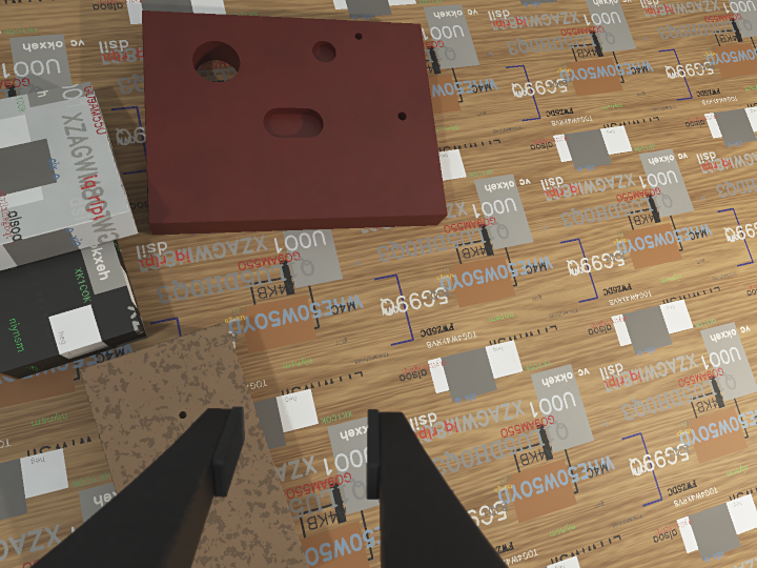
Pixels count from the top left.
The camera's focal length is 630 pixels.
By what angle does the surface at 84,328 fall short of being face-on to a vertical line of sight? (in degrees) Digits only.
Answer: 0
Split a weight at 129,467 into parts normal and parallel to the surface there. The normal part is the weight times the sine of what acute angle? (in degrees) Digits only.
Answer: 90
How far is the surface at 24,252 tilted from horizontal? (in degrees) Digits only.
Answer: 70
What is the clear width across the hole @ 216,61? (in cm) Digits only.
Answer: 3.3
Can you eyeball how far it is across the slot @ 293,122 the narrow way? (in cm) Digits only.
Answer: 2.3
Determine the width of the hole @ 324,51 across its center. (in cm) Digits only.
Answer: 1.8
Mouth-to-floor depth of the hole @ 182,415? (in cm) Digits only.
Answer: 0.6
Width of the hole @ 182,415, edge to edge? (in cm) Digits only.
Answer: 0.4
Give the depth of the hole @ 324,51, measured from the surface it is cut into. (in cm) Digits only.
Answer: 0.7
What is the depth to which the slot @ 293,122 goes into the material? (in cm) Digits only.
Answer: 0.9
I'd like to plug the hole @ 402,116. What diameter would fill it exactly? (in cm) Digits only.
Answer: 0.7
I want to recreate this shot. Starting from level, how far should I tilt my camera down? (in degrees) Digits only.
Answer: 71
